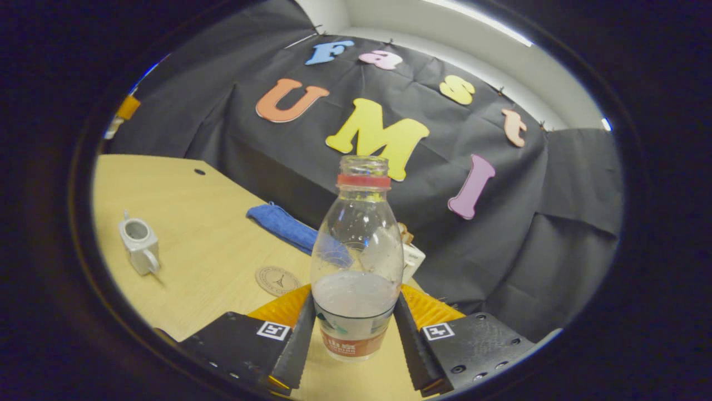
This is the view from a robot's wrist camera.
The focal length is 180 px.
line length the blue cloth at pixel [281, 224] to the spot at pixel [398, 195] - 436 mm
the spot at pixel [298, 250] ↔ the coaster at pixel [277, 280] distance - 162 mm
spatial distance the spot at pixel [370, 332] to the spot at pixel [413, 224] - 627 mm
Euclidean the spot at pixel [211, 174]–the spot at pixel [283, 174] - 392 mm
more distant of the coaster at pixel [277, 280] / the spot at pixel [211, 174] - The spot at pixel [211, 174]
